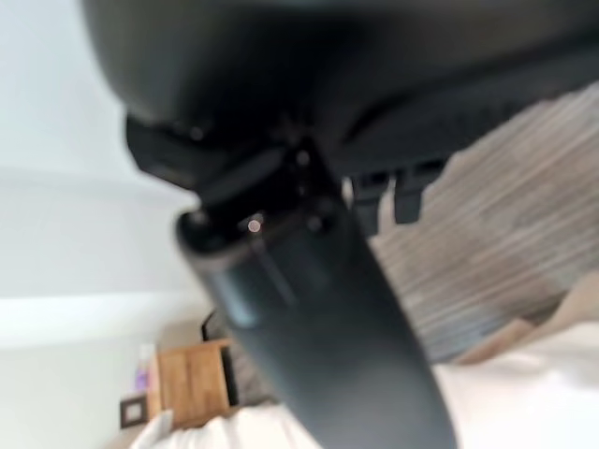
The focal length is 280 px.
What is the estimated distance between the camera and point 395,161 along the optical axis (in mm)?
72

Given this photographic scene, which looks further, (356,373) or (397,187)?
(397,187)

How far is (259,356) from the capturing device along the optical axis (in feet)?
0.197

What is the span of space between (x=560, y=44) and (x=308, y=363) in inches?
2.95

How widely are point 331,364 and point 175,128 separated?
0.058 meters

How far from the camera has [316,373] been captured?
0.199 feet

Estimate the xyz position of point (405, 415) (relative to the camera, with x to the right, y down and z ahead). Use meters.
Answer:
(0.025, 0.043, 0.068)

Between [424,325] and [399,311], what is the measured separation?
0.775 m

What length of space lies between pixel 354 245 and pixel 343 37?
0.037 m

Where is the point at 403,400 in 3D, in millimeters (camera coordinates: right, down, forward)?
(25, 39, 66)

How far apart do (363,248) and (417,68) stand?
0.117 ft

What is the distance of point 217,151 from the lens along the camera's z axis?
0.055 m

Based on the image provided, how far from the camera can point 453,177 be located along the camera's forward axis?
0.710 metres

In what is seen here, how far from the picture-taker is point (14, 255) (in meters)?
1.178

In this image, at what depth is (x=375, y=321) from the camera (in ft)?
0.201

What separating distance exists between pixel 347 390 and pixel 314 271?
0.029m

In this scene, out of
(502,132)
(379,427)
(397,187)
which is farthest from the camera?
(502,132)

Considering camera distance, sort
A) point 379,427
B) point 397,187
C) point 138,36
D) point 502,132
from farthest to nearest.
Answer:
1. point 502,132
2. point 397,187
3. point 379,427
4. point 138,36

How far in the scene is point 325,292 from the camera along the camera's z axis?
2.26 inches

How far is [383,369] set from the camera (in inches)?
2.49

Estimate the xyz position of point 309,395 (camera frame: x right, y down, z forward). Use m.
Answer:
(0.002, 0.035, 0.062)

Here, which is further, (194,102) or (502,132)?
(502,132)

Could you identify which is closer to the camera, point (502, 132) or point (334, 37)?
point (334, 37)
